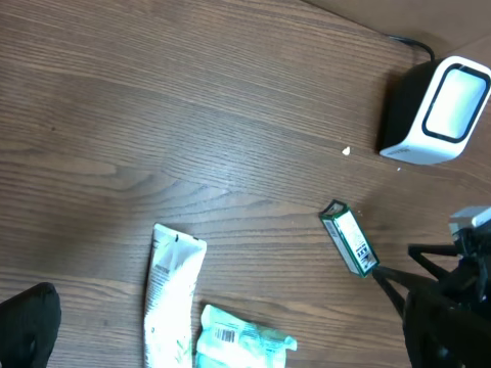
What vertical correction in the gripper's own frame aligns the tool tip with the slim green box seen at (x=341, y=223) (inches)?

Down: 5.9 in

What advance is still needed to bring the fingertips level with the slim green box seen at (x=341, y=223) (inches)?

10.9 in

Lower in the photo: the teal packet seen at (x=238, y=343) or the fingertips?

The teal packet seen at (x=238, y=343)

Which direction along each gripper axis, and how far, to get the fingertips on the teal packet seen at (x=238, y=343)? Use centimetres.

Right: 1.2 cm, down: 23.9 cm and forward: 17.5 cm

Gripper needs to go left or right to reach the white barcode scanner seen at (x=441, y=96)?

Right

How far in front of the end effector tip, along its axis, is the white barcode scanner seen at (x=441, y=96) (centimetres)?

31.9 cm

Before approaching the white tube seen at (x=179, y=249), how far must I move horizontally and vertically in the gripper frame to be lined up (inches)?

Left: 1.9 in and down: 5.3 in

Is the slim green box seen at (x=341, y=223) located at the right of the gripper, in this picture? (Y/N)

Y

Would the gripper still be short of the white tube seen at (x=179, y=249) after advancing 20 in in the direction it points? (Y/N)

N

